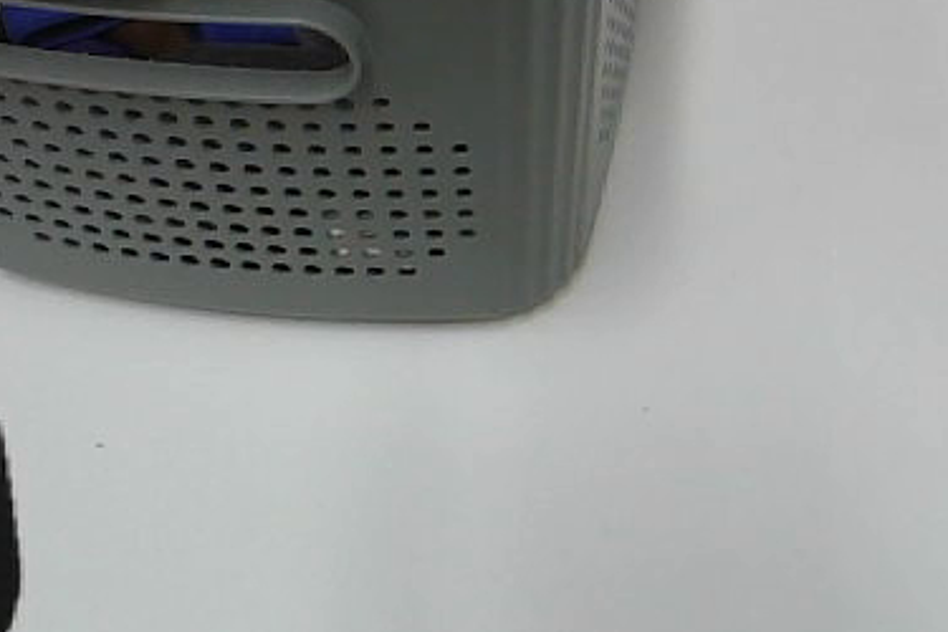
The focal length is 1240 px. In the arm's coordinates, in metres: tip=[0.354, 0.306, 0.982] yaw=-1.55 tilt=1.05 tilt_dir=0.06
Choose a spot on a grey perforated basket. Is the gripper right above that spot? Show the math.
Grey perforated basket: pixel (274, 160)
Spot straight below the gripper: below the image
Offset right in the image ~ -0.074 m
Offset up in the image ~ 0.181 m
Image right, in the arm's axes = (cos(yaw), sin(yaw)) = (cos(-1.55), sin(-1.55)) = (0.021, -1.000)
Image up, in the arm's axes = (-sin(yaw), cos(yaw)) = (1.000, 0.021)
Move = offset right * image right + offset up * image up = -0.074 * (0.021, -1.000) + 0.181 * (1.000, 0.021) = (0.179, 0.078) m
Target = tip + move = (0.354, 0.306) + (0.179, 0.078) = (0.533, 0.384) m
Length of the move = sqrt(0.179**2 + 0.078**2) = 0.195 m
Lined up (within 0.02 m)? 0.195 >= 0.02, so no
